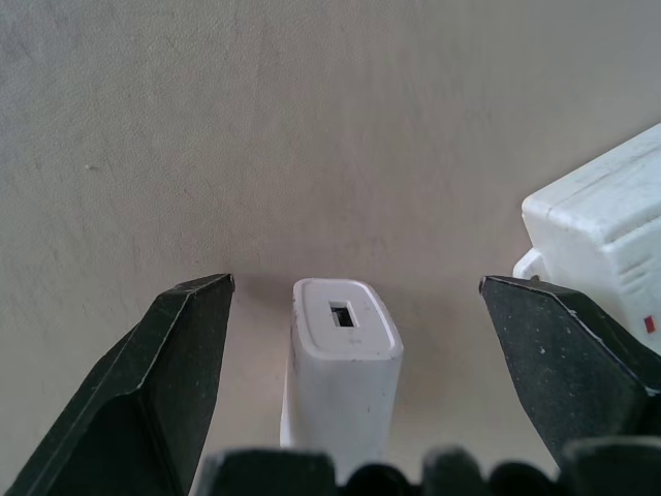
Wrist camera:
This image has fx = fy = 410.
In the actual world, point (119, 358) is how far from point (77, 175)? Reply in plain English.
About 2.1 inches apart.
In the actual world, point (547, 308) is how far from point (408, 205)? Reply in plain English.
About 1.8 inches apart.
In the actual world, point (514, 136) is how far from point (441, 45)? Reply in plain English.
About 1.3 inches apart.
